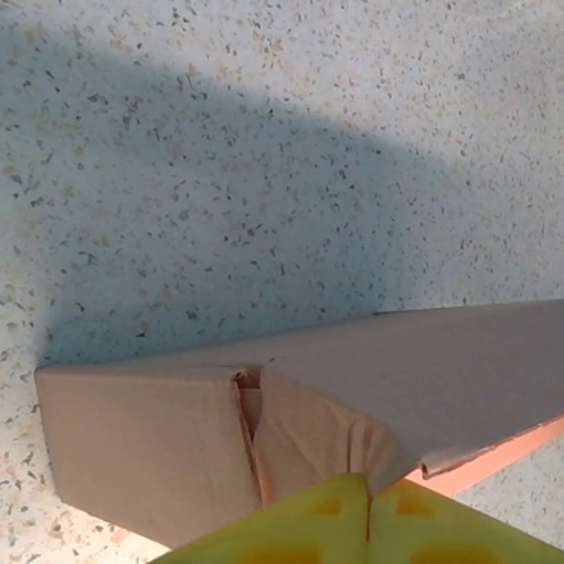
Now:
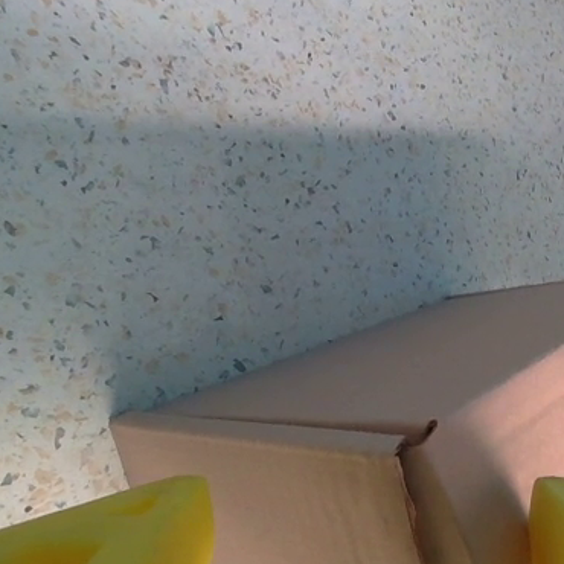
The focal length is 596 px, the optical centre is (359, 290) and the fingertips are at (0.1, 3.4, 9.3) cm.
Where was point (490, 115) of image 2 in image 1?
[442, 185]
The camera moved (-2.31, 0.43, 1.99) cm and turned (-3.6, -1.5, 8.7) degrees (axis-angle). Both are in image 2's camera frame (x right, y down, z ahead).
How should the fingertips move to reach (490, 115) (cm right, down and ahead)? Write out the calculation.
Match in image 1: (442, 185)
Lens distortion: small
Without the rotation = (442, 185) rotated by (3.6, 1.5, -8.7) degrees = (439, 133)
Parallax in x = 439 − 490 = -51 px
Pixels from centre = 439 − 359 = 80 px
Depth = (focal length × move right − pixels from centre × move ahead) / parallax = (596 × (-2.31) − 80 × 1.99) / (-51) = (-1376.76 − 159.2) / (-51) = -1535.96 / (-51) = 30.1 cm
Right of the camera = (x − centre x) × depth / focal length = (490 − 359) × 30.1 / 596 = 6.6 cm
Down from the camera = (y − centre y) × depth / focal length = (115 − 290) × 30.1 / 596 = -8.8 cm
Offset = (right, down, depth) − fingertips = (6.6, -8.8, 30.1) − (0.1, 3.4, 9.3) = (6.5, -12.2, 20.8) cm
Between the fingers? no
